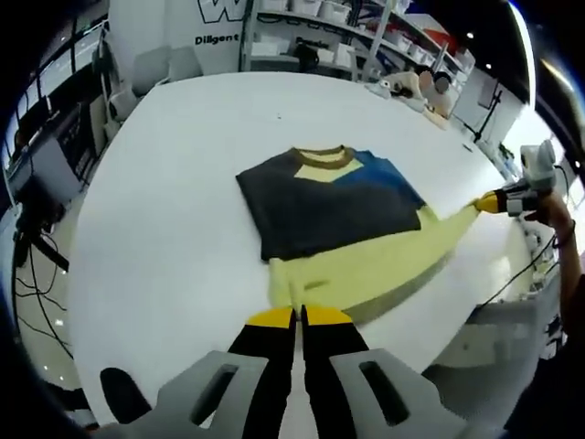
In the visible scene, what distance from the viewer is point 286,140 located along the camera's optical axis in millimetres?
386

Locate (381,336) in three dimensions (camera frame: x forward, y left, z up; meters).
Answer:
(0.192, -0.105, -0.145)

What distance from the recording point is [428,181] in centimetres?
41.3

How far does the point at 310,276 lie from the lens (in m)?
0.22

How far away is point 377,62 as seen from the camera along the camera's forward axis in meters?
2.23

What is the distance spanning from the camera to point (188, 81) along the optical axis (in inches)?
23.93

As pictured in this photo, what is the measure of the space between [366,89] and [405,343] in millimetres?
1213

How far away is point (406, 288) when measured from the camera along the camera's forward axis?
0.769ft

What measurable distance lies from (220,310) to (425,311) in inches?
10.91

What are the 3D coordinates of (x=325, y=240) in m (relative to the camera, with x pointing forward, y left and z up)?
(0.252, -0.038, -0.028)

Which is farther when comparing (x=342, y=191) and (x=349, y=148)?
(x=349, y=148)

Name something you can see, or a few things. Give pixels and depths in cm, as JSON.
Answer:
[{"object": "white round counter", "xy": [164, 247], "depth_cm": 21.0}]

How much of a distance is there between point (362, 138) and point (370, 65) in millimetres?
2317

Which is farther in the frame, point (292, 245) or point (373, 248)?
point (373, 248)

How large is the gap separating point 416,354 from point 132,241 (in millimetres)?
425

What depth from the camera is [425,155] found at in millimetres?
514

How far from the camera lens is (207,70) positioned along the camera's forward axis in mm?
1656

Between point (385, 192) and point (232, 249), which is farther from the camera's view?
point (385, 192)
